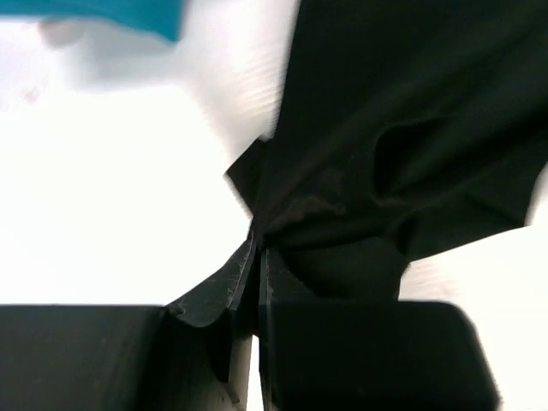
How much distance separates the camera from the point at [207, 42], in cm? Roughly 23.7 cm.
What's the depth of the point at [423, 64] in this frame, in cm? 18.0 cm.
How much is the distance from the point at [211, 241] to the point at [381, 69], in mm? Around 156 mm, point to point.
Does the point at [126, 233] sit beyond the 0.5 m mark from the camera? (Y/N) N
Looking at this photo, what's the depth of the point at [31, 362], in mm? Maybe 31 mm.
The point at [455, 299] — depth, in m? Somewhere near 0.223 m.
